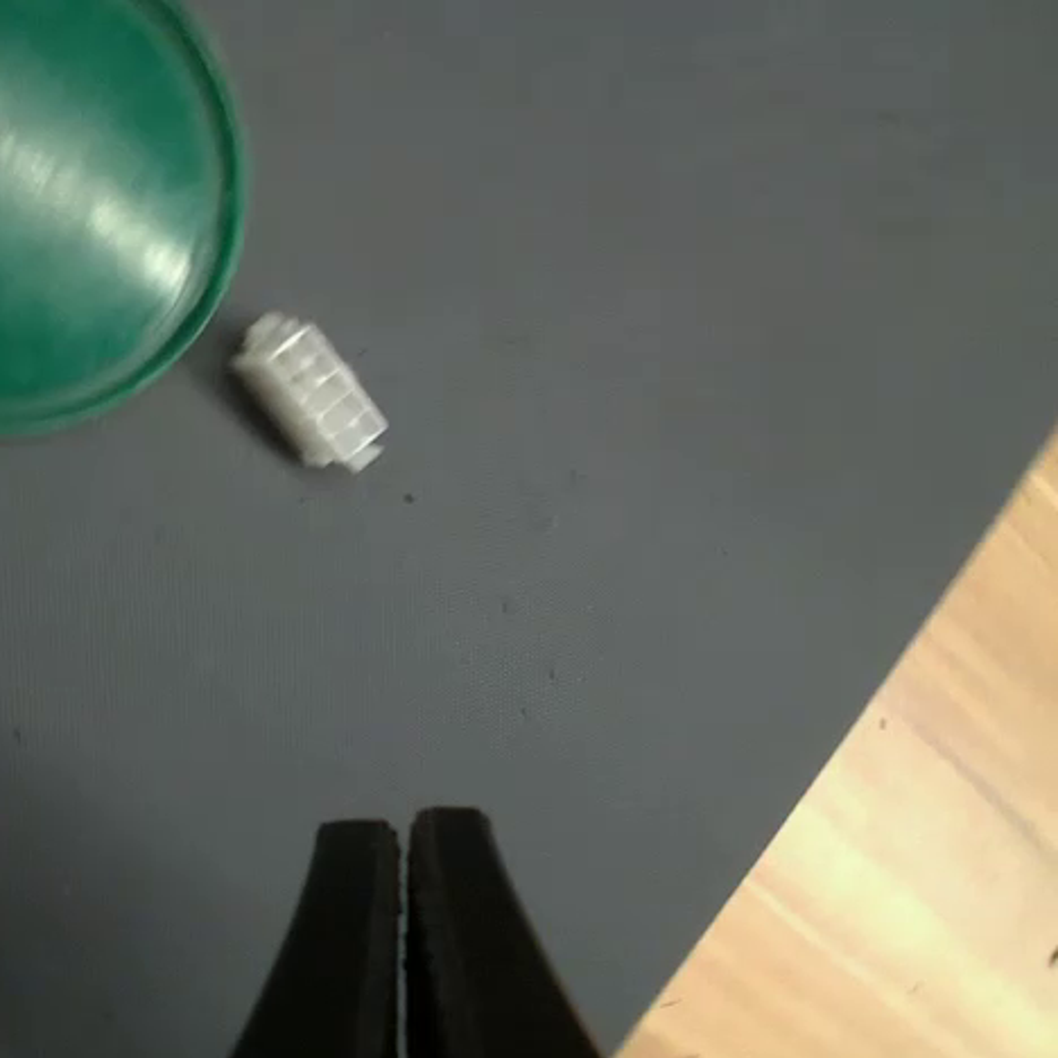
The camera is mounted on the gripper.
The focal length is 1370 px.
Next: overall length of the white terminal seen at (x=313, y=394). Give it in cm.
3.2 cm.

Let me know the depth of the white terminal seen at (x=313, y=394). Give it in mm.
232 mm.

